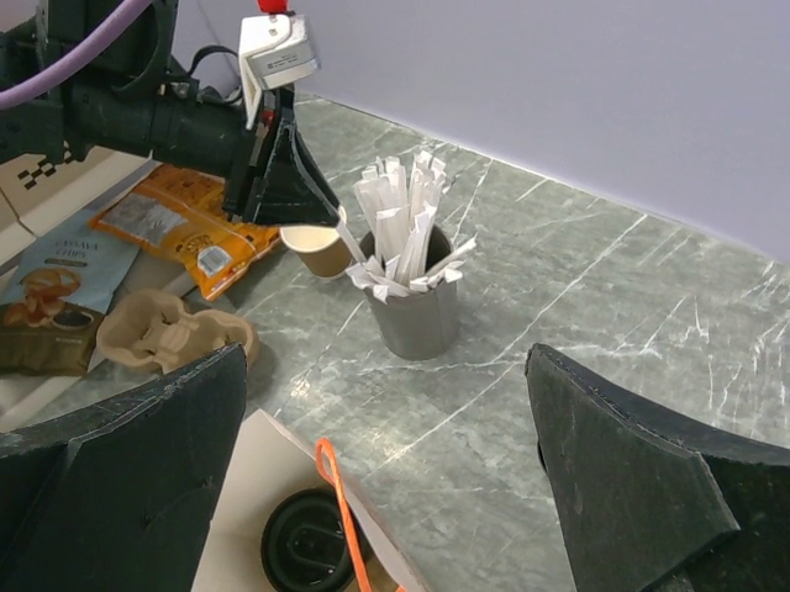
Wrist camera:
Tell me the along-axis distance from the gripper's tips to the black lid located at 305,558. Around 0.6 cm.
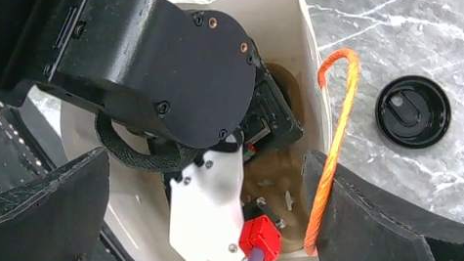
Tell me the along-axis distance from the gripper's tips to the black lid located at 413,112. Around 22.4 cm.
